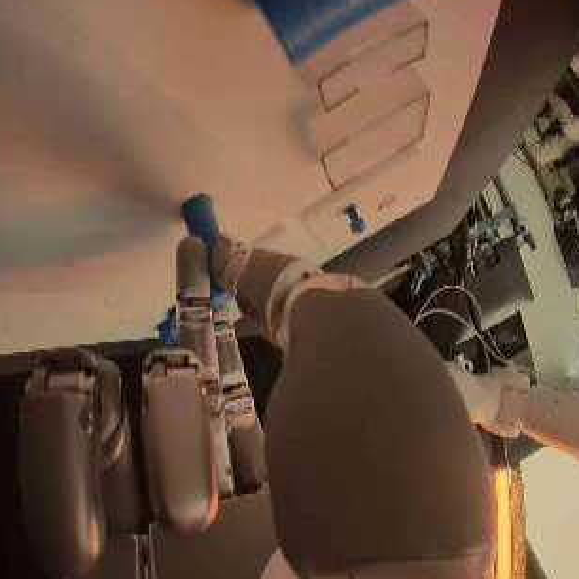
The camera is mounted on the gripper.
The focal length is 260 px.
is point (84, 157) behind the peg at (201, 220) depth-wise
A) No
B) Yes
A) No
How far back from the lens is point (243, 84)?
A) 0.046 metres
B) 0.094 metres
B) 0.094 metres
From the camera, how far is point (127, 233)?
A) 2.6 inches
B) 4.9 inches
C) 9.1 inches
B) 4.9 inches
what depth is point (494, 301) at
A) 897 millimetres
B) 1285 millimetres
B) 1285 millimetres
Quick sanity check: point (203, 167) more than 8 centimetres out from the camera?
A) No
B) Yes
B) Yes
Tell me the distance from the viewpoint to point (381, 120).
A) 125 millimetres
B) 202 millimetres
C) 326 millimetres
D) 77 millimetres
A) 125 millimetres
